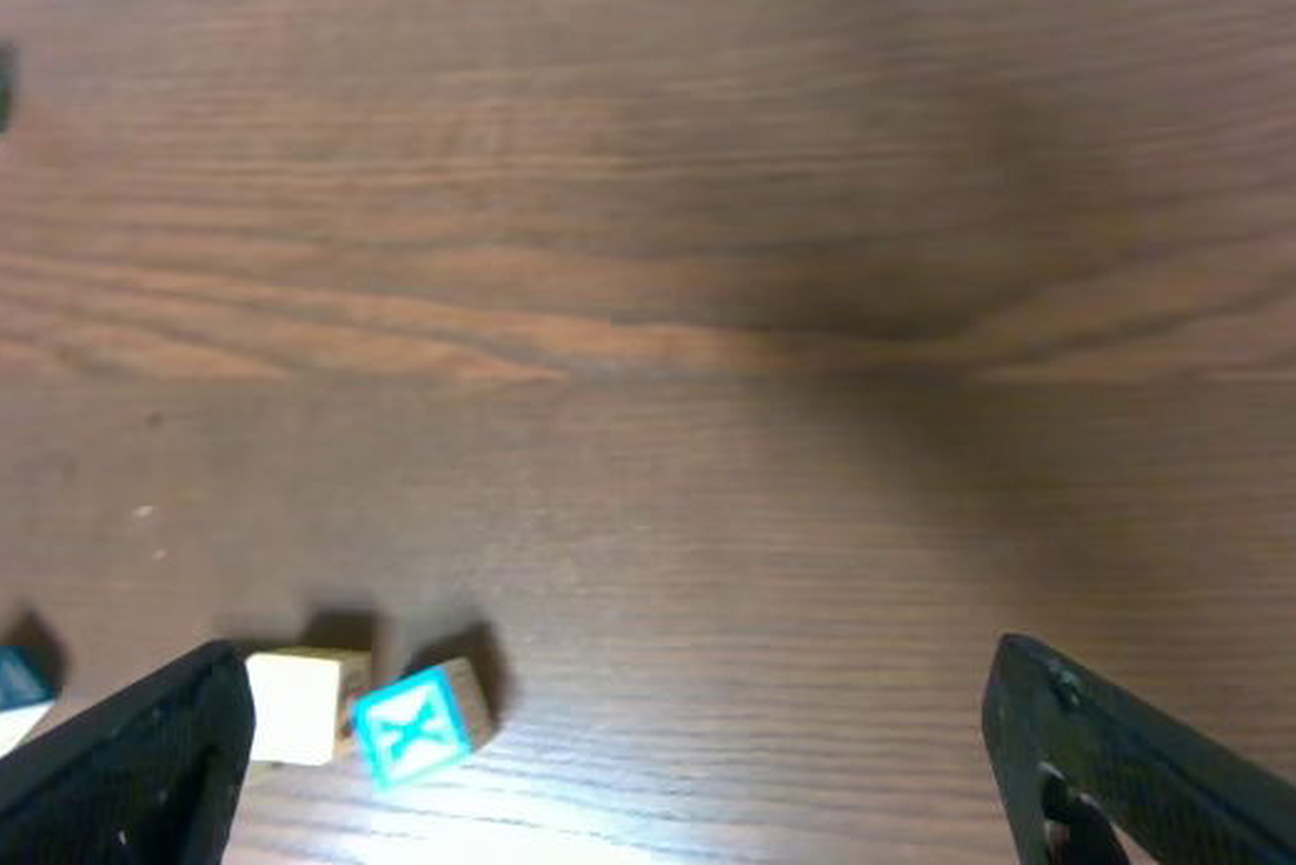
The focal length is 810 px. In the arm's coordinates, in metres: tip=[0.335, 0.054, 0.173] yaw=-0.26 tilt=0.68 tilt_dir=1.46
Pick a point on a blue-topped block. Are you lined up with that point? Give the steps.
Blue-topped block: pixel (424, 726)
Where the gripper would land if lowered straight down: (671, 646)
Gap right in the image ≈ -0.073 m
Gap up in the image ≈ -0.022 m
Image right, in the arm's axes = (cos(yaw), sin(yaw)) = (cos(-0.26), sin(-0.26)) = (0.966, -0.257)
Image up, in the arm's axes = (-sin(yaw), cos(yaw)) = (0.257, 0.966)
Move = gap right * image right + gap up * image up = -0.073 * (0.966, -0.257) + (-0.022) * (0.257, 0.966) = (-0.076, -0.002) m
Target = tip + move = (0.335, 0.054) + (-0.076, -0.002) = (0.259, 0.052) m
Distance to move = sqrt((-0.076)^2 + (-0.002)^2) = 0.076 m
Lined up (within 0.02 m)? 0.076 >= 0.02, so no
